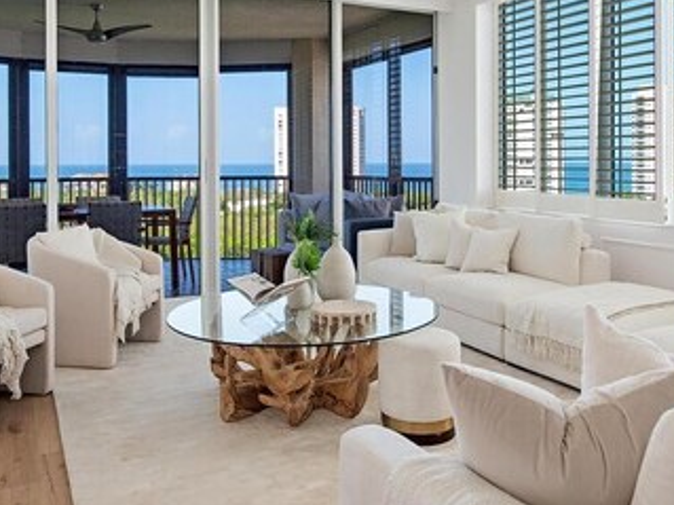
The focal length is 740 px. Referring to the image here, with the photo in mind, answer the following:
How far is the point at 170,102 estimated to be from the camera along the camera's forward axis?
553cm

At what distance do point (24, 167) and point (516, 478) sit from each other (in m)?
4.58

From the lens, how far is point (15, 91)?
16.5 feet

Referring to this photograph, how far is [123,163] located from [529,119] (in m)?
3.10

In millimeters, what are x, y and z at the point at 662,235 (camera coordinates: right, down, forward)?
(1984, -111, 4425)

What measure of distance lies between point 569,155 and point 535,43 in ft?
3.08

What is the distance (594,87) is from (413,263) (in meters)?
1.81

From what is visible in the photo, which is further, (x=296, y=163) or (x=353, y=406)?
(x=296, y=163)

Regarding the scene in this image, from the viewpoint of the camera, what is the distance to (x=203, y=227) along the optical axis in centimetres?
570

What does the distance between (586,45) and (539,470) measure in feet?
14.3

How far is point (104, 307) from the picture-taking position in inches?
171

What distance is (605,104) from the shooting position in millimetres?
4866

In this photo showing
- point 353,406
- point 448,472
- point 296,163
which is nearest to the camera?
point 448,472

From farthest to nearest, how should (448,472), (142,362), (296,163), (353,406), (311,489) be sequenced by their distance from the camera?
(296,163) > (142,362) > (353,406) > (311,489) > (448,472)

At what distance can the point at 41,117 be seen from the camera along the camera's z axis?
5.10m

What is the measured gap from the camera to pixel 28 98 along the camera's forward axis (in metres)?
5.06

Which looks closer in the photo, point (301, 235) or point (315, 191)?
point (301, 235)

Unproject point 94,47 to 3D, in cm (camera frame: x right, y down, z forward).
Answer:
(-175, -149, 523)

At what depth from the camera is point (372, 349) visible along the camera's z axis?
352 cm

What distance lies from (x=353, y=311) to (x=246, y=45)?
3.02 metres

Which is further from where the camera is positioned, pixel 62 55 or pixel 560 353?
pixel 62 55

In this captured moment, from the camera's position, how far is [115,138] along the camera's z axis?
5371 millimetres

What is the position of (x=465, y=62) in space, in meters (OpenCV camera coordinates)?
(1.11, -1.65, 6.16)
